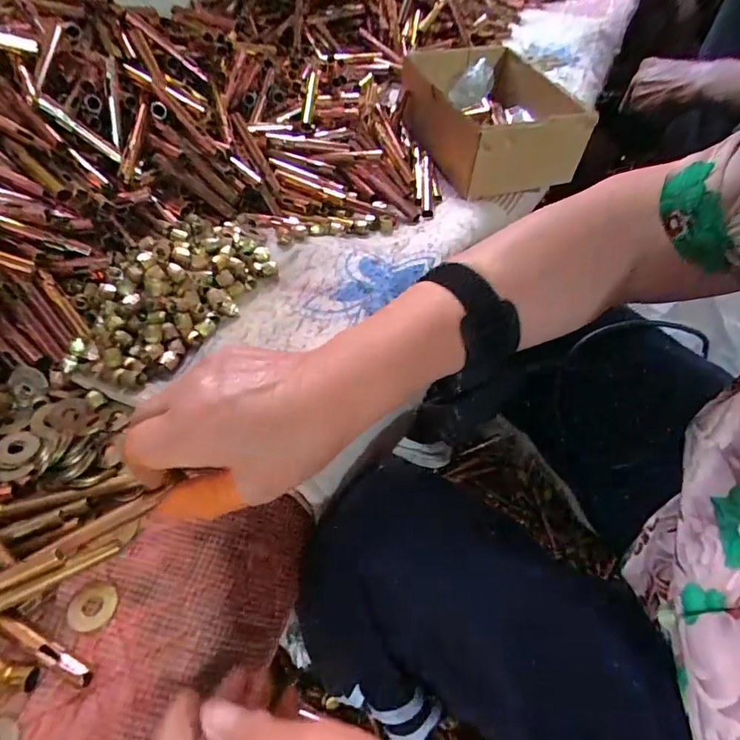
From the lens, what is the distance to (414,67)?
0.537m

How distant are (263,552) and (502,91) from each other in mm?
564

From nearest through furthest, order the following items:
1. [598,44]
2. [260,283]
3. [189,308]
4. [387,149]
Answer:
[189,308], [260,283], [387,149], [598,44]

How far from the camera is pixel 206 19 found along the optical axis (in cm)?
52.1

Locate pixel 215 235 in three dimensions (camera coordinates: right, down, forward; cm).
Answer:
(-13.2, -11.5, 41.3)

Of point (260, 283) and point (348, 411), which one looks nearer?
point (348, 411)

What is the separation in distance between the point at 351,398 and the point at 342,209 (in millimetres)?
276

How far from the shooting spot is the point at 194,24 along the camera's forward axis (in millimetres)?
501

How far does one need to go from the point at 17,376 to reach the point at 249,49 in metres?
0.382

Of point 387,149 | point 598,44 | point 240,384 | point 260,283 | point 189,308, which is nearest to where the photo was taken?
point 240,384

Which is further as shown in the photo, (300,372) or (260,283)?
(260,283)

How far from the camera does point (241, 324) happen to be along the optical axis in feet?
1.216

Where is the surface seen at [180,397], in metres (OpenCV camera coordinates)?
(-0.089, 0.013, 0.228)

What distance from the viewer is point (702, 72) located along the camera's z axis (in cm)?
57.6

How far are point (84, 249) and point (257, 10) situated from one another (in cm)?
50.0

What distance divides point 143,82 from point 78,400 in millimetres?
304

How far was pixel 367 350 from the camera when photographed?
0.251 m

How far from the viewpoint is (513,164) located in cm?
47.2

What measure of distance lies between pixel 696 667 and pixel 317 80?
60.1 centimetres

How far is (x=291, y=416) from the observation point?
23.9 centimetres

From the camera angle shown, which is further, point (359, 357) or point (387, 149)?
point (387, 149)

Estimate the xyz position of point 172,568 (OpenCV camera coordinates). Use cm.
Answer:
(-11.1, 11.2, 27.2)

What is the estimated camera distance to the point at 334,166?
490mm
